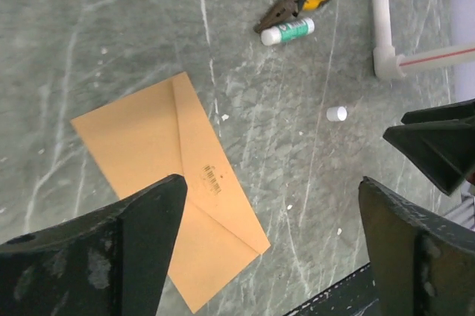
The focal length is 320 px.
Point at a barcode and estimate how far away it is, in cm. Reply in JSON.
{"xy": [209, 171], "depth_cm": 33.6}
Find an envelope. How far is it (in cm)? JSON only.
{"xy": [147, 134], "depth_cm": 29.7}
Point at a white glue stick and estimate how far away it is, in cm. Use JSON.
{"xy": [288, 31], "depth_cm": 38.1}
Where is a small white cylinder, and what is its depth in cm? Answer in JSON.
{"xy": [336, 112], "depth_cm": 44.0}
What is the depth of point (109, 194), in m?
0.28
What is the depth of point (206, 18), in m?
0.34
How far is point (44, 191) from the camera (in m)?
0.25
